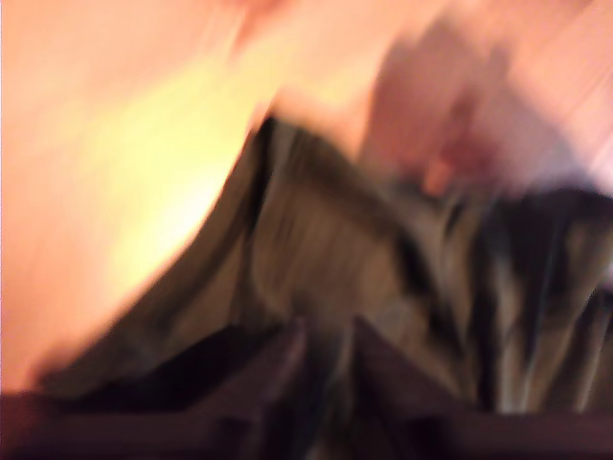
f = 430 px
the surface at column 482, row 246 distance from lens (inches) = 7.7
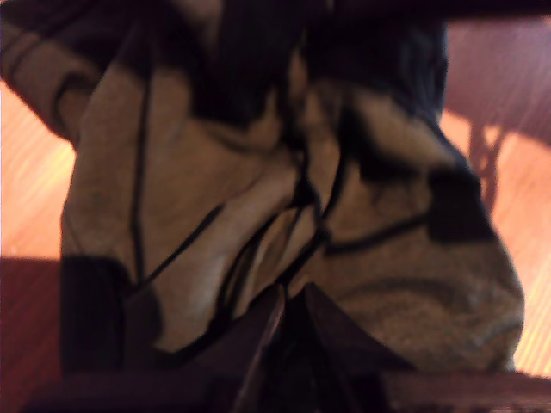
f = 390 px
the surface at column 437, row 92 distance from lens (inches) = 5.6
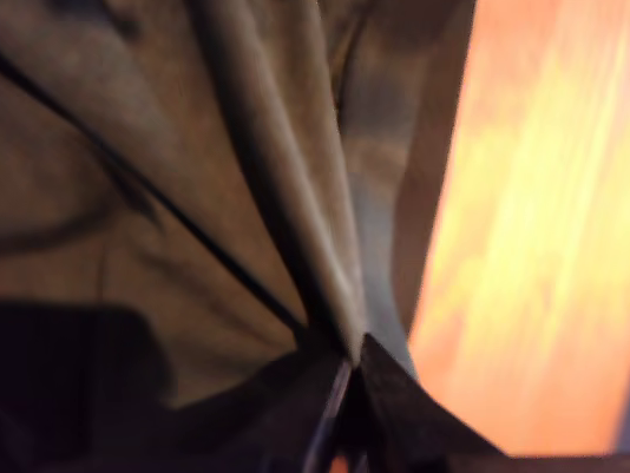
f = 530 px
the surface at column 120, row 83 distance from lens (inches) = 5.8
